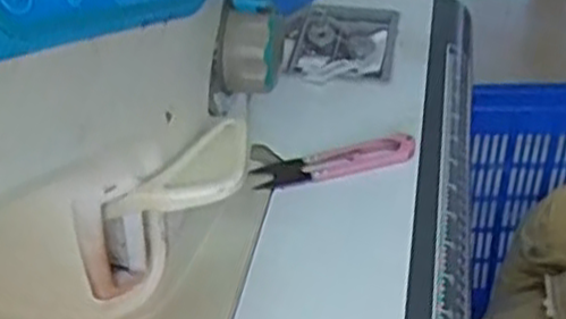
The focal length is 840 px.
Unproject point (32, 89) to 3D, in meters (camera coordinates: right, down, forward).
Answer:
(-0.073, -0.020, 0.250)

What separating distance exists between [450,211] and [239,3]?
6.93 inches

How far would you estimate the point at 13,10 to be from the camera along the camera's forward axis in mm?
236

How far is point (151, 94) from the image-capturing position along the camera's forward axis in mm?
321

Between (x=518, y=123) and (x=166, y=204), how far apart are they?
90.7 cm

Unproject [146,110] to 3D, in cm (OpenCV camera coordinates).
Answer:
(-5.2, -1.9, 32.4)

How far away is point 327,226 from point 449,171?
0.092 meters

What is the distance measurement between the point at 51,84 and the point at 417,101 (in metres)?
0.386

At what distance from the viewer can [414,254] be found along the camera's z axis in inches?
17.73

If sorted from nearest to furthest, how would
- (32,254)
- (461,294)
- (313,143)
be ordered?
(32,254)
(461,294)
(313,143)

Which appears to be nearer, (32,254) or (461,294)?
(32,254)

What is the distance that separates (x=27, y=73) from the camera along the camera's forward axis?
0.800ft

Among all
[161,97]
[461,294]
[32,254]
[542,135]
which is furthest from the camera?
[542,135]

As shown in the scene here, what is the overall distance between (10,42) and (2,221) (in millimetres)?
147

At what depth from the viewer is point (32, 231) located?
0.360m

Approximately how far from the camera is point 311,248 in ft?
1.484

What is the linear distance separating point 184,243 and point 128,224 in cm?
8.4

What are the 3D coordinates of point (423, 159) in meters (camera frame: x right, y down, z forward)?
(0.090, 0.000, 0.535)

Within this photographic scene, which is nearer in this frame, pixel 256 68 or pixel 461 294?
pixel 256 68

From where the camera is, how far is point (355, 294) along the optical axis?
42.6 cm

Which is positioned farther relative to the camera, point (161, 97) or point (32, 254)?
point (32, 254)

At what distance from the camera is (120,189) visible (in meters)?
0.338

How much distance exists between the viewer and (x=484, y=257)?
1318 mm
